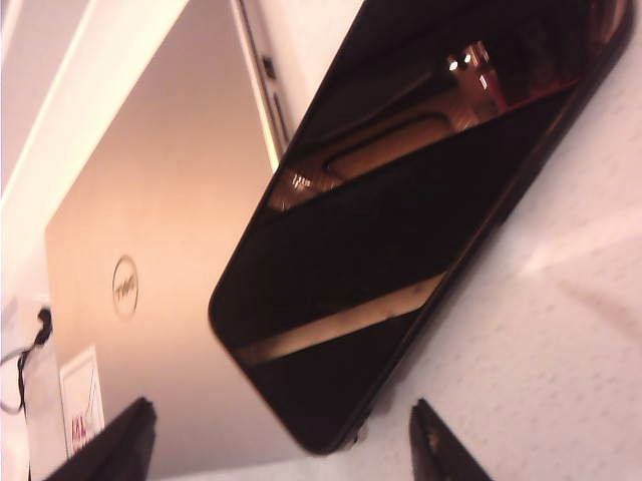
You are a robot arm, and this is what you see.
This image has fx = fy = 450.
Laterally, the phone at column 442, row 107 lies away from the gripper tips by 43 millimetres to the right.
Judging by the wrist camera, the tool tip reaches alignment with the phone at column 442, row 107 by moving up.
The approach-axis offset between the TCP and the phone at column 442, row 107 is 81 millimetres.
